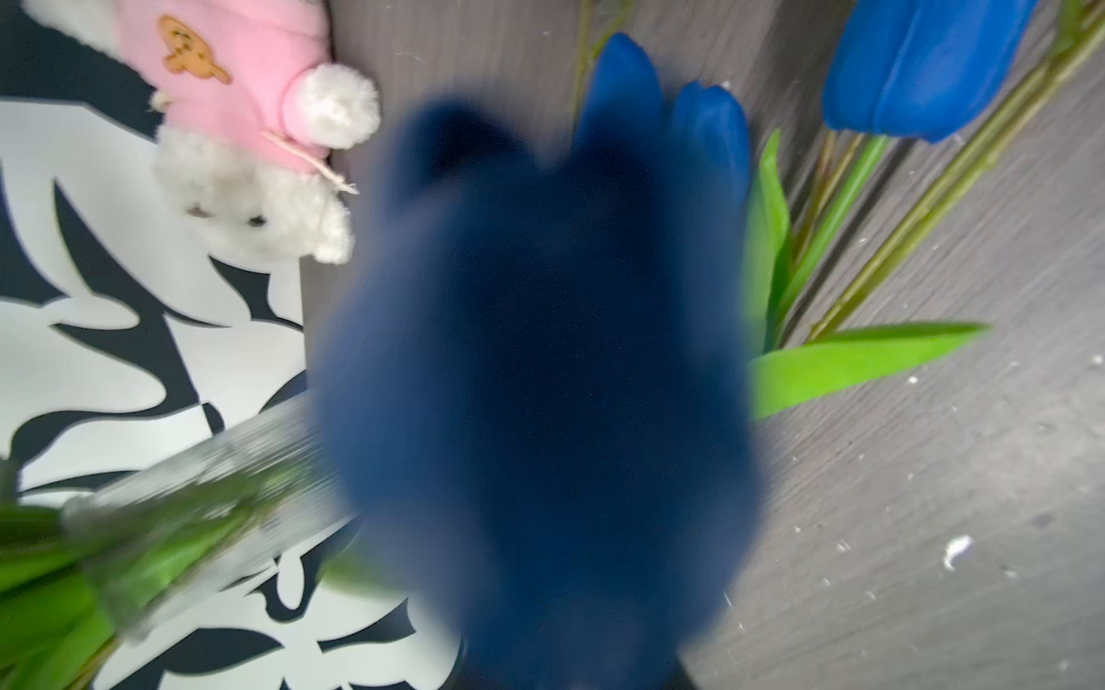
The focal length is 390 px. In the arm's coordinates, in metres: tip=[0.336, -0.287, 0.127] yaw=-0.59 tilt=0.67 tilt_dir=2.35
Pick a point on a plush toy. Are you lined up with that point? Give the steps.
Plush toy: pixel (259, 104)
Going straight down, the gripper lands at: (712, 377)
Offset right in the picture ≈ -0.295 m
Offset up in the picture ≈ 0.130 m
Picture right, in the arm's axes = (cos(yaw), sin(yaw)) = (cos(-0.59), sin(-0.59)) = (0.831, -0.556)
Picture up, in the arm's axes = (-sin(yaw), cos(yaw)) = (0.556, 0.831)
Move = offset right × picture right + offset up × picture up = -0.295 × (0.831, -0.556) + 0.130 × (0.556, 0.831) = (-0.173, 0.272) m
New position = tip + move = (0.336, -0.287) + (-0.173, 0.272) = (0.163, -0.015) m
Length of the move = √((-0.173)² + 0.272²) = 0.322 m
Lined up (within 0.02 m)? 0.322 ≥ 0.02, so no
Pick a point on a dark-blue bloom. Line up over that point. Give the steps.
Dark-blue bloom: pixel (922, 61)
Going straight down, the gripper lands at: (712, 377)
Offset right in the picture ≈ 0.047 m
Offset up in the picture ≈ 0.102 m
Picture right, in the arm's axes = (cos(yaw), sin(yaw)) = (cos(-0.59), sin(-0.59)) = (0.831, -0.556)
Picture up, in the arm's axes = (-sin(yaw), cos(yaw)) = (0.556, 0.831)
Move = offset right × picture right + offset up × picture up = 0.047 × (0.831, -0.556) + 0.102 × (0.556, 0.831) = (0.096, 0.059) m
New position = tip + move = (0.336, -0.287) + (0.096, 0.059) = (0.432, -0.228) m
Length of the move = √(0.096² + 0.059²) = 0.113 m
Lined up before the move (within 0.02 m)? 0.113 ≥ 0.02, so no
